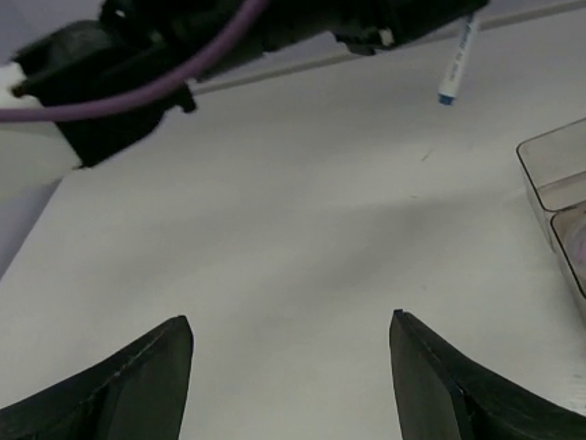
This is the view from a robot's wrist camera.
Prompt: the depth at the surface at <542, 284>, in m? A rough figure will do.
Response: 0.41

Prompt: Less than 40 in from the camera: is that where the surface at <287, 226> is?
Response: Yes.

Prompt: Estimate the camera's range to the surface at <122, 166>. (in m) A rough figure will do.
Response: 0.84

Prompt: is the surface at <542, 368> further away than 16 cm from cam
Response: Yes.

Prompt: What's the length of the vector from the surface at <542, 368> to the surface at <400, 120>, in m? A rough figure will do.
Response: 0.32

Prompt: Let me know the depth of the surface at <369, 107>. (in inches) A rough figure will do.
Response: 25

